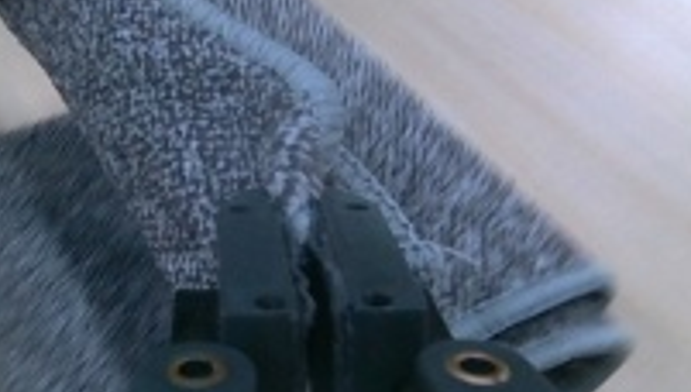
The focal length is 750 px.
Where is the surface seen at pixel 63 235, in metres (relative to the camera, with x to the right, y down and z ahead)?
(-0.076, 0.011, 0.192)

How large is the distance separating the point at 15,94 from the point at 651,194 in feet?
0.66

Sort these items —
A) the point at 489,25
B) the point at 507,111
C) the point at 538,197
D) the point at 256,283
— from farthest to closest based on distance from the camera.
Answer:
the point at 489,25, the point at 507,111, the point at 538,197, the point at 256,283

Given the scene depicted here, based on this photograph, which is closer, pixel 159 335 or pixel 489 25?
pixel 159 335

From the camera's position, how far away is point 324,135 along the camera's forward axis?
10.6cm

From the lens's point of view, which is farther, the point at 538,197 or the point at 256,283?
the point at 538,197

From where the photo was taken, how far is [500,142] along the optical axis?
0.23 metres

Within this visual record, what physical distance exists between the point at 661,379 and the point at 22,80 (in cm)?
21.3

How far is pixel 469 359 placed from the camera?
2.83 inches

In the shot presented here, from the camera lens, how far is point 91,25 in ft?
0.49

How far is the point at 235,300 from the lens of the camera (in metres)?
0.08

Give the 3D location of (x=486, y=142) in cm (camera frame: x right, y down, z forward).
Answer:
(4.0, -1.5, 22.6)

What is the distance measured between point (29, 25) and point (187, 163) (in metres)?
0.07

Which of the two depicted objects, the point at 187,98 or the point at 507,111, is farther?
the point at 507,111

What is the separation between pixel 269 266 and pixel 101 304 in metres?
0.11

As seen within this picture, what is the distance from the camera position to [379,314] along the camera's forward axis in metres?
0.07

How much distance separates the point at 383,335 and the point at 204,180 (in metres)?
0.06

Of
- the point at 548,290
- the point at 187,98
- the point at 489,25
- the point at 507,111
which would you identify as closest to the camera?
the point at 187,98

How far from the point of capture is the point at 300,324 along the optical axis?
0.252ft

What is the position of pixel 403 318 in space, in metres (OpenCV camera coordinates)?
(0.005, 0.012, 0.075)

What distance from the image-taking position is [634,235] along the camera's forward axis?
20.5 centimetres

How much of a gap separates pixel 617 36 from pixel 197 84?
174mm

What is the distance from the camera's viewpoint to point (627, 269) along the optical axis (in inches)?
7.80
